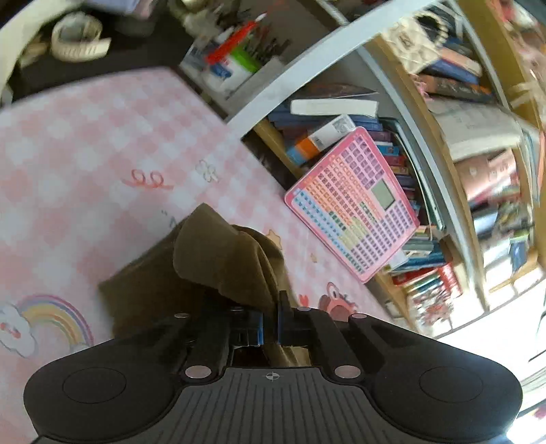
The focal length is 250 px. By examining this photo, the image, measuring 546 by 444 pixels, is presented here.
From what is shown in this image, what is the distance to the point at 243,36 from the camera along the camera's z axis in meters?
0.355

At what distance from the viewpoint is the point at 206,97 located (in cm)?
44.9

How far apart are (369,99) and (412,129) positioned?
6.90 inches

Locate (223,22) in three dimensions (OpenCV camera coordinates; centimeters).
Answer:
(-12.1, -50.8, 44.2)

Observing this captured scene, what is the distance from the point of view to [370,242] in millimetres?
546

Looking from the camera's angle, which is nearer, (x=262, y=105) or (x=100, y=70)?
(x=100, y=70)

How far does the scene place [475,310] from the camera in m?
0.678

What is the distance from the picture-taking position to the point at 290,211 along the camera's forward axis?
46.8cm

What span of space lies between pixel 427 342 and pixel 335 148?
42.8cm

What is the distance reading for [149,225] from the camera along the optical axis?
216mm

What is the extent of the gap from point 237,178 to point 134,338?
0.328 meters

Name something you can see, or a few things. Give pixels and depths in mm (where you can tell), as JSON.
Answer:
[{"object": "bookshelf", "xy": [461, 153], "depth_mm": 372}, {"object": "pink keyboard toy", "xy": [355, 201], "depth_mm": 496}, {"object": "brown corduroy garment", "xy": [191, 273]}, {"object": "pink checked table", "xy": [68, 164], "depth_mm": 164}]

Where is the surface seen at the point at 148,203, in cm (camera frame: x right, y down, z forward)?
(-12.2, -3.1, 22.6)

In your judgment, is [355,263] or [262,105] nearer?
[262,105]

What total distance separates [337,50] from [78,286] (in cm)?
45.9

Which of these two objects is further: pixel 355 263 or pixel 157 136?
pixel 355 263

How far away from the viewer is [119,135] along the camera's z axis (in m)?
0.226

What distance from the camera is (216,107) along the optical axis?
45.0 cm
